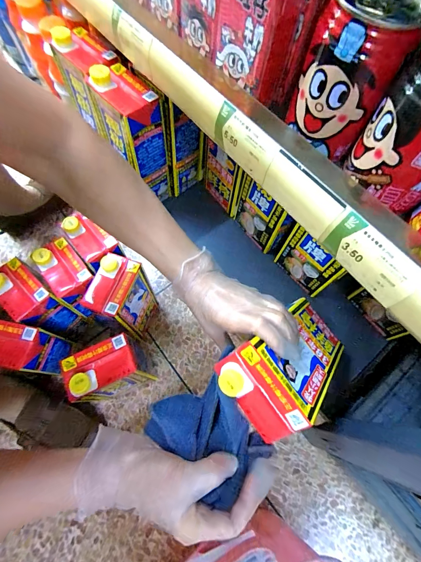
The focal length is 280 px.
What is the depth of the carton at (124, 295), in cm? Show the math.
Edges: (93, 276), (156, 309)
Actual size ≈ 12.9 cm
Size in the image = √((156 - 93)² + (309 - 276)²) = 71 px
Depth = focal length · actual size / size in the image = 280 · 12.9 / 71 = 50.9 cm
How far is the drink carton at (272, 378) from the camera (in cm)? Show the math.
Edges: (242, 414), (338, 339)
Actual size ≈ 14.4 cm
Size in the image = √((338 - 242)² + (414 - 339)²) = 122 px
Depth = focal length · actual size / size in the image = 280 · 14.4 / 122 = 33.0 cm
